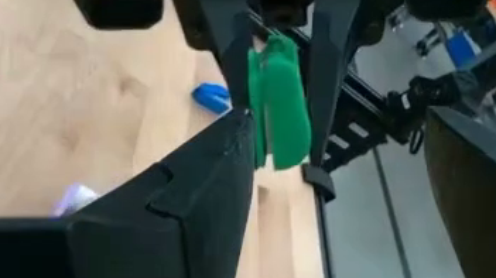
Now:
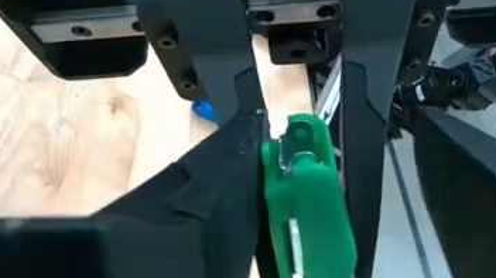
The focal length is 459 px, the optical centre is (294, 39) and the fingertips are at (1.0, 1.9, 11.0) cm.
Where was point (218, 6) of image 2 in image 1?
out of view
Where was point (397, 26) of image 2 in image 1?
out of view
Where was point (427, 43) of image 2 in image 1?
[383, 8]
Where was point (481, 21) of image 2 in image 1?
[433, 2]
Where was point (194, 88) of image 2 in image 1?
[200, 35]
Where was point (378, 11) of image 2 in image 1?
out of view
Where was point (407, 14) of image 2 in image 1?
out of view
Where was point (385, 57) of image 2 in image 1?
[344, 9]
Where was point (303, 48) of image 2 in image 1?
[289, 13]
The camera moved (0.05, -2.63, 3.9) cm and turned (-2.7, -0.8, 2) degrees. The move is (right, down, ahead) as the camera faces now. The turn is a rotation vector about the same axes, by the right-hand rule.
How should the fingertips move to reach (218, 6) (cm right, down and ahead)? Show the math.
Same point in image 1: out of view, so can't triangulate
Depth by eye: about 12.6 cm
Right of the camera = (x - centre x) * depth / focal length = (218 - 294) * 12.6 / 459 = -2.1 cm
Down from the camera = (y - centre y) * depth / focal length = (6 - 39) * 12.6 / 459 = -0.9 cm
From the fingertips = (right, down, depth) - fingertips = (-2.1, -0.9, 12.6) - (1.0, 1.9, 11.0) = (-3.1, -2.8, 1.6) cm
If I closed now, would that point be between the fingertips? no
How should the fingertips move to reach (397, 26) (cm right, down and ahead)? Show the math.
Same point in image 1: out of view, so can't triangulate
Depth by eye: about 12.6 cm
Right of the camera = (x - centre x) * depth / focal length = (397 - 294) * 12.6 / 459 = 2.8 cm
Down from the camera = (y - centre y) * depth / focal length = (26 - 39) * 12.6 / 459 = -0.4 cm
From the fingertips = (right, down, depth) - fingertips = (2.8, -0.4, 12.6) - (1.0, 1.9, 11.0) = (1.8, -2.3, 1.6) cm
If I closed now, would that point be between the fingertips? no
